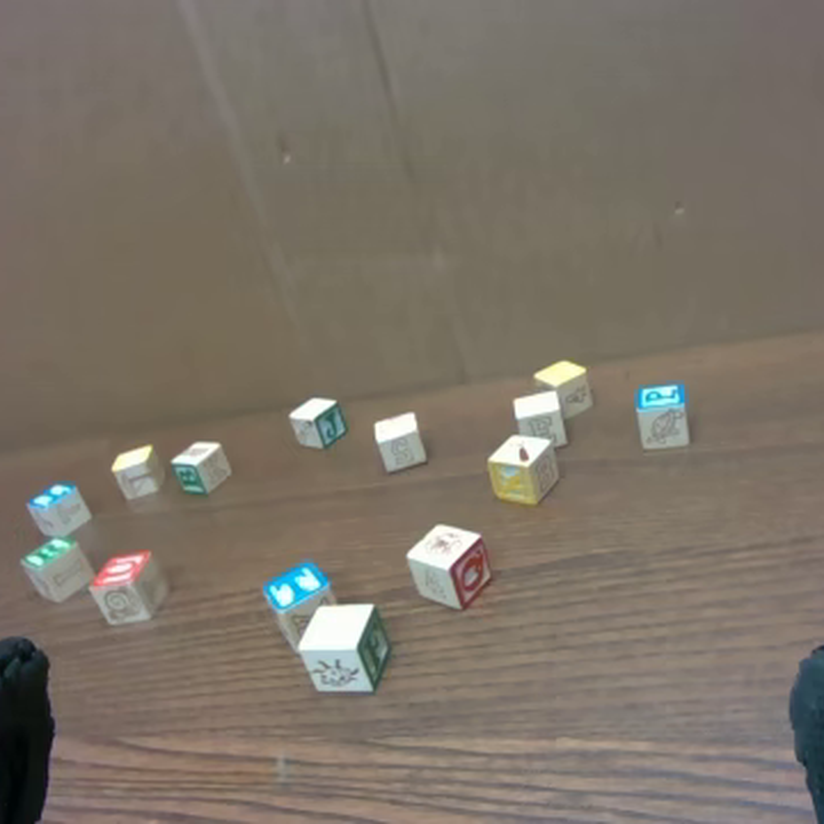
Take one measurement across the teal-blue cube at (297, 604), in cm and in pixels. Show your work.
Physical span: about 3.2 cm
Edge pixels: (275, 619), (328, 584)
Span in the image = sqrt((328 - 275)^2 + (619 - 584)^2) = 64 px
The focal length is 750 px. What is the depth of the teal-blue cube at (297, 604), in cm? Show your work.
Depth = focal length * physical span / span in the image = 750 * 3.2 / 64 = 37.5 cm
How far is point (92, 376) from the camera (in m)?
0.779
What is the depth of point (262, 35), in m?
0.562
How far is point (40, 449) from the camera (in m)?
0.795
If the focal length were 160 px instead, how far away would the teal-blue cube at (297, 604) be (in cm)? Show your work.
Depth = focal length * physical span / span in the image = 160 * 3.2 / 64 = 8.0 cm
